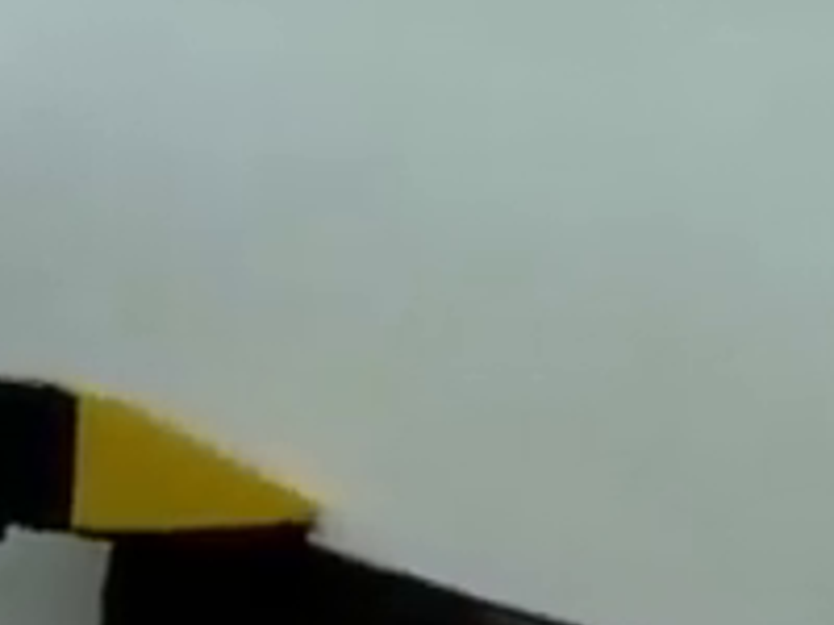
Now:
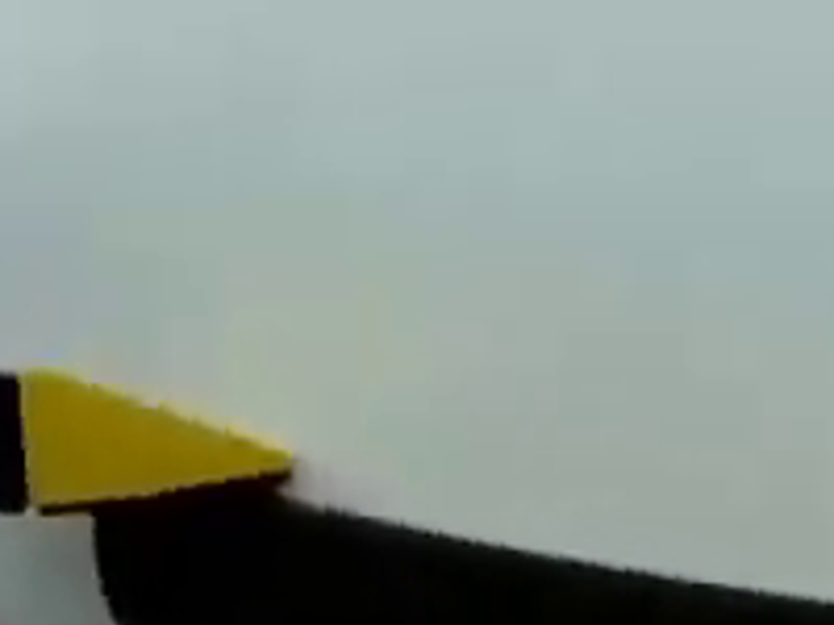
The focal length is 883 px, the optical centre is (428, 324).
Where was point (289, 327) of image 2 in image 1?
[320, 364]
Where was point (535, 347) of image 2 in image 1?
[575, 415]
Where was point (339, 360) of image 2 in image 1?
[370, 404]
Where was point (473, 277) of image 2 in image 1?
[519, 338]
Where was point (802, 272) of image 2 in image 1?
out of view
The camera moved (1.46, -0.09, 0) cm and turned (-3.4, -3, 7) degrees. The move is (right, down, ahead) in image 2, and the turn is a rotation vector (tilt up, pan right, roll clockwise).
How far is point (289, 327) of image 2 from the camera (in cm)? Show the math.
Match in image 1: (320, 364)
Lens distortion: small
Without the rotation = (320, 364) rotated by (3.4, 3, -7) degrees = (369, 322)
Disparity in x = 369 − 289 = 80 px
Pixels from centre = 369 − 428 = -59 px
Depth = (focal length × move right − pixels from centre × move ahead) ÷ disparity = (883 × 1.46 − (-59) × 0) ÷ 80 = (1289.18 − 0) ÷ 80 = 1289.18 ÷ 80 = 16.1 cm
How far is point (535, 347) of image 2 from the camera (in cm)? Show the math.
Match in image 1: (575, 415)
Lens distortion: small
Without the rotation = (575, 415) rotated by (3.4, 3, -7) degrees = (629, 342)
Disparity in x = 629 − 535 = 94 px
Pixels from centre = 629 − 428 = 201 px
Depth = (focal length × move right − pixels from centre × move ahead) ÷ disparity = (883 × 1.46 − 201 × 0) ÷ 94 = (1289.18 − 0) ÷ 94 = 1289.18 ÷ 94 = 13.7 cm
